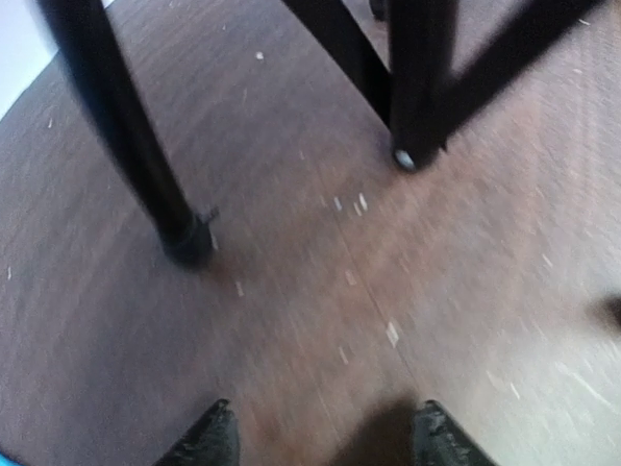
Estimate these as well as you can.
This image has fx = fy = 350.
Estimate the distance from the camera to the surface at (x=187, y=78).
0.188m.
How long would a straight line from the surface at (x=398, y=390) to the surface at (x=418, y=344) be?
0.016m.
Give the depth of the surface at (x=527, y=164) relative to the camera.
0.121m.
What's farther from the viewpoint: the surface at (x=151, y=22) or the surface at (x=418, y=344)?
The surface at (x=151, y=22).
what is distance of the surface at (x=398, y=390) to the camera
0.100m.
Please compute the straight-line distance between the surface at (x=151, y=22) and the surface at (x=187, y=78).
0.120m.
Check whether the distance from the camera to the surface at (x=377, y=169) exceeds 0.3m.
No.
